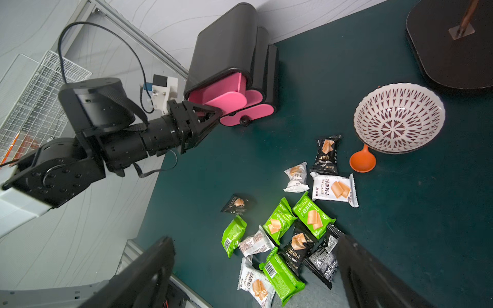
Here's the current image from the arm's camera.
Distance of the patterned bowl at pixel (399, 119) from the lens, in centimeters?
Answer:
30.7
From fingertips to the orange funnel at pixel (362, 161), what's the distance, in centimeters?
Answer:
31.7
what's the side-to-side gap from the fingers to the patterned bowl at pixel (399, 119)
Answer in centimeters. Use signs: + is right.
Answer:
26.4
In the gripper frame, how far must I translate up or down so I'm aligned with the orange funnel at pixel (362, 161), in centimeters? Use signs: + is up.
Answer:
-7.5
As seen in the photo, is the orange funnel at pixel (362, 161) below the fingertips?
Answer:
no
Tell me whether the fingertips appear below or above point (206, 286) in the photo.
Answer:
above
